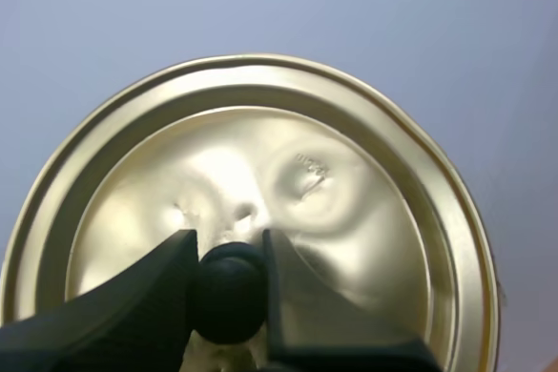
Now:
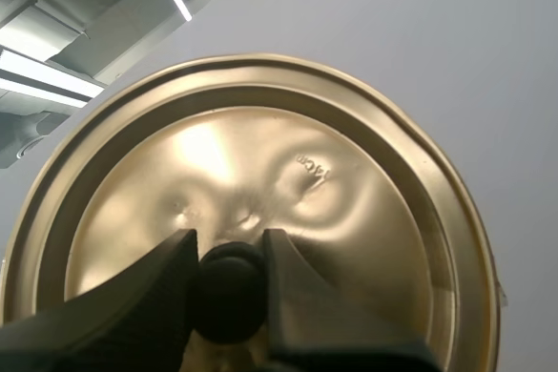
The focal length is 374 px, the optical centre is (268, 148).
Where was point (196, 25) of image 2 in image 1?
out of view
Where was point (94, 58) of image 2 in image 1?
out of view
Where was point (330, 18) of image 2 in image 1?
out of view
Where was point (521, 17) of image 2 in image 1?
out of view
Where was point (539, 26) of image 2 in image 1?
out of view
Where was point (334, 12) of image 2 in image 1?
out of view
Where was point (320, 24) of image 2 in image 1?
out of view
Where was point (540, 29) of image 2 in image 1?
out of view
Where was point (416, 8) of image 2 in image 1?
out of view
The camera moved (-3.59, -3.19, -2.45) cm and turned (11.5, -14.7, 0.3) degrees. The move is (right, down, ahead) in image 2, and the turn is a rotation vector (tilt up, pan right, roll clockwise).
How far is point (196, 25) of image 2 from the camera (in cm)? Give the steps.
Same point in image 1: out of view, so can't triangulate
Depth by eye ≈ 31.5 cm
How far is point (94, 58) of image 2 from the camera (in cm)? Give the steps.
Same point in image 1: out of view, so can't triangulate
Depth by eye ≈ 169.1 cm
